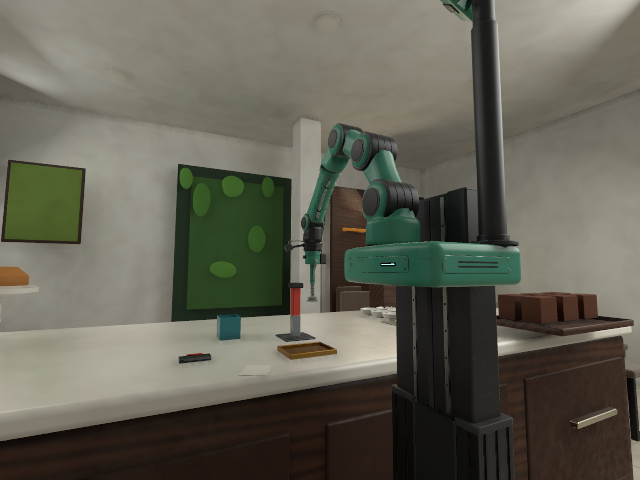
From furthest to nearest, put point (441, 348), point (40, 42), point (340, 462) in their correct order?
point (40, 42), point (340, 462), point (441, 348)

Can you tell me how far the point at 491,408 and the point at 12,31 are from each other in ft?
13.690

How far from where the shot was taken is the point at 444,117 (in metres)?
4.308

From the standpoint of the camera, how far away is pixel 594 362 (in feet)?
5.727

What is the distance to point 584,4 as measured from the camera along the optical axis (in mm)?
2465

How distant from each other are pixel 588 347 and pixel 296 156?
140.24 inches

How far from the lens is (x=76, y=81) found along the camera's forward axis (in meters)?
3.513

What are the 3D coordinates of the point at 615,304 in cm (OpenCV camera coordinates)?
(332.4, 72.6, 371.6)

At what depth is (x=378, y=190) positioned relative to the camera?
2.417ft

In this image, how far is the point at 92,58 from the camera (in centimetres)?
312.6

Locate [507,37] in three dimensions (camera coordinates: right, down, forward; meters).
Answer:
(1.600, -1.728, 2.819)

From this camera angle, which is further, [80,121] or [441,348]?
[80,121]

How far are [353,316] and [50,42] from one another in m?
3.503

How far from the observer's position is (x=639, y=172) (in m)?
3.578

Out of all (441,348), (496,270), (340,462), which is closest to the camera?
(496,270)

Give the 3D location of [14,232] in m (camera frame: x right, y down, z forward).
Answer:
(-3.303, -0.081, 3.572)

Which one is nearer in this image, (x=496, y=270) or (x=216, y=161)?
(x=496, y=270)

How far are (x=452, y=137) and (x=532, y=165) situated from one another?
115.1 centimetres

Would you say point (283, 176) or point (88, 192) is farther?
point (283, 176)

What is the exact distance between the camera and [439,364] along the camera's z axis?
76.8 centimetres

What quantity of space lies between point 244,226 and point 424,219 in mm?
4012

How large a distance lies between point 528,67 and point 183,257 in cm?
440.0

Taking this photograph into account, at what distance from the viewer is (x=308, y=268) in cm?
417.1
